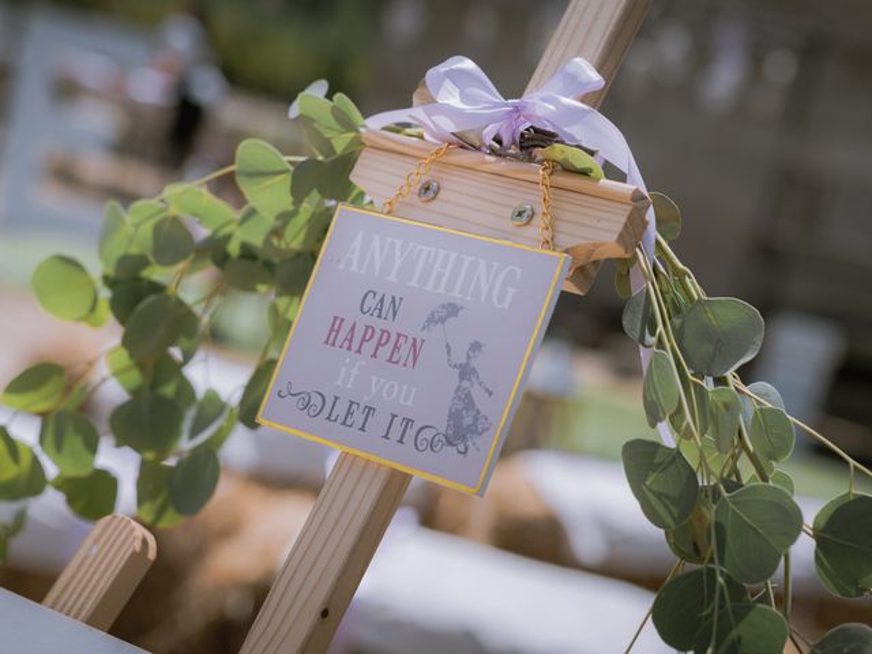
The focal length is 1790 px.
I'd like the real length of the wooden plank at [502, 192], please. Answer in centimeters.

15.5 cm.

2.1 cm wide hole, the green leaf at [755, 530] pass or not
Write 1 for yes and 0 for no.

0

